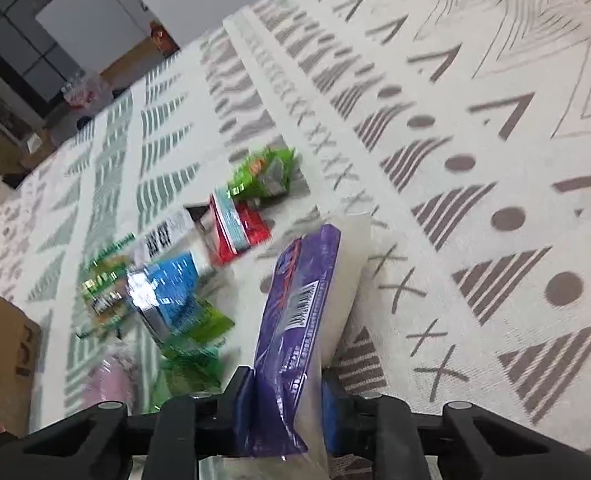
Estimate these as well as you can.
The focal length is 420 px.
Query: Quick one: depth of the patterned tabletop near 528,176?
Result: Approximately 0.182 metres.
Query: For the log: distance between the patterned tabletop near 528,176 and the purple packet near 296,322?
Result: Approximately 0.137 metres.
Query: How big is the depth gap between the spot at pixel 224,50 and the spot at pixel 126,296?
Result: Approximately 0.217 metres.
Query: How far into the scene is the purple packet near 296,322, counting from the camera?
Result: Approximately 0.137 metres.
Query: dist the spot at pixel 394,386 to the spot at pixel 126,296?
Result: Approximately 0.187 metres.
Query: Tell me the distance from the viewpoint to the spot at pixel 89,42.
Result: Approximately 2.247 metres.
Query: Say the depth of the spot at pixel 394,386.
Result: Approximately 0.159 metres.
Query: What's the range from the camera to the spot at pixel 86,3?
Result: Approximately 2.056 metres.
